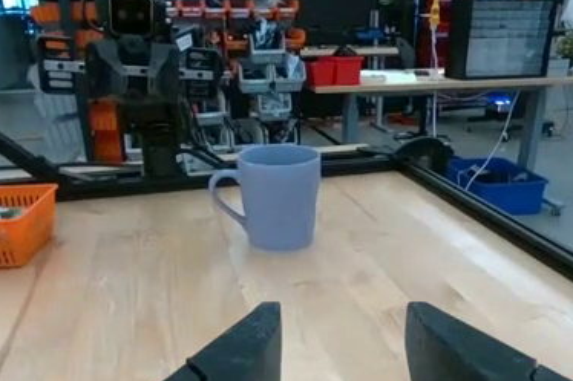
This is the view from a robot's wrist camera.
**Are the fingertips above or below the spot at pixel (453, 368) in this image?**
above

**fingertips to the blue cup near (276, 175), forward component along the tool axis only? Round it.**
0.38 meters

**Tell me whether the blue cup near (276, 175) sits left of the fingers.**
yes

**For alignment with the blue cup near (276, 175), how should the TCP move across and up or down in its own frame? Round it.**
0.03 meters left; 0.06 meters down

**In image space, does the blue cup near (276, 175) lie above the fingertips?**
yes

